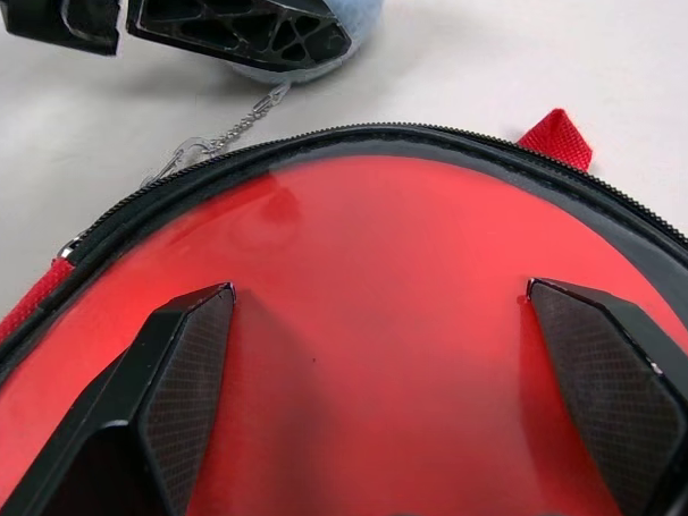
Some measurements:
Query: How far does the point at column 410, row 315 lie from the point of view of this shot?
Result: Roughly 0.101 meters from the viewpoint.
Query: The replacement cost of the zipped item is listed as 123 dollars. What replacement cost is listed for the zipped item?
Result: The listed replacement cost is 123 dollars.
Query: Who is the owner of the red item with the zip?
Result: The photo does not allow me to tell who owns it.
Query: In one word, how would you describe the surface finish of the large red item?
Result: Glossy
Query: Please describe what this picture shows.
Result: The picture shows a rounded red item with a black zipped edge on a pale surface, with black gripper fingers in front of it and a fuzzy bluish object attached to a thin chain behind it.
